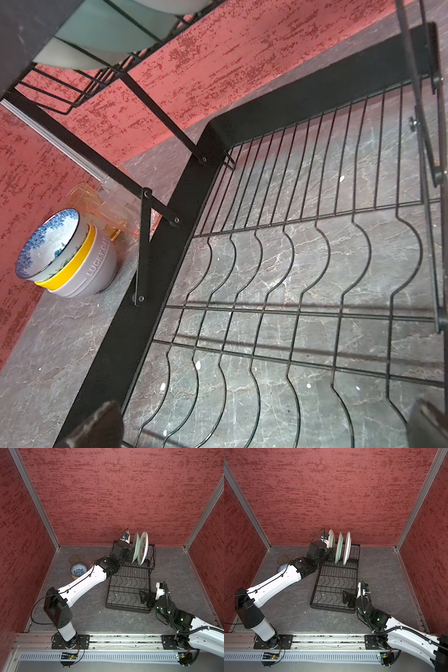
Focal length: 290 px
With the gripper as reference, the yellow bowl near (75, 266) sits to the left.
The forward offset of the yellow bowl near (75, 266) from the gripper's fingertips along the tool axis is 31.0 cm.
